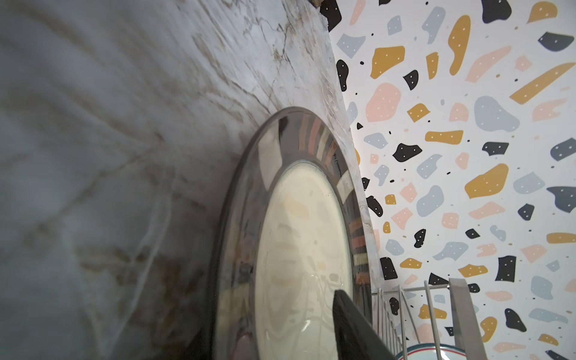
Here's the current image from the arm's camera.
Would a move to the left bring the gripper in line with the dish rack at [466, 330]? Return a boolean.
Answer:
false
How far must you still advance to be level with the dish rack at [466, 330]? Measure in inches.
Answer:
1.9 inches
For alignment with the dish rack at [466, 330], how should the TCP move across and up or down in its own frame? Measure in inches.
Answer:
right by 6.7 inches / down by 4.1 inches
